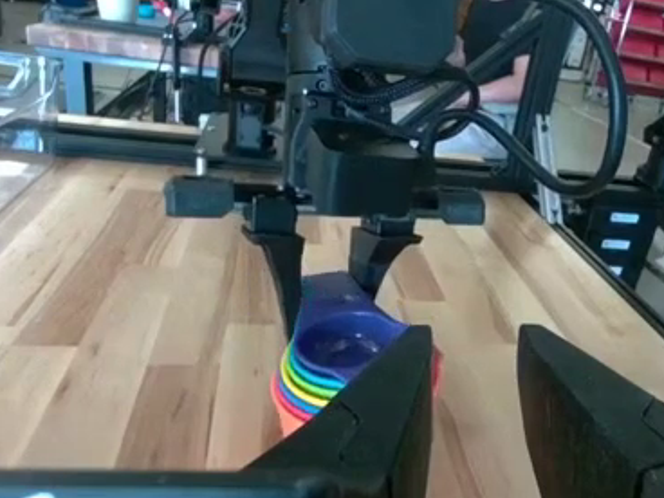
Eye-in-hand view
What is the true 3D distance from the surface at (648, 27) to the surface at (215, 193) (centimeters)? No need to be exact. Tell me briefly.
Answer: Taking depth into account, the surface at (648, 27) and the surface at (215, 193) are 467 centimeters apart.
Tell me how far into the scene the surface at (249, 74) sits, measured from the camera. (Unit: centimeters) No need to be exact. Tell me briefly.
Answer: In this image, the depth of the surface at (249, 74) is roughly 68 centimeters.
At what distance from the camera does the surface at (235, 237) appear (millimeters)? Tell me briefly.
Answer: In this image, the depth of the surface at (235, 237) is roughly 578 millimeters.
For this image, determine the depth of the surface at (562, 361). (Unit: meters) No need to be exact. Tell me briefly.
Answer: The range from the camera to the surface at (562, 361) is 0.08 meters.
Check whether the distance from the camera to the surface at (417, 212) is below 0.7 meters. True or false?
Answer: true
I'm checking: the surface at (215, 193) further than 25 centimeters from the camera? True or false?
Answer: true
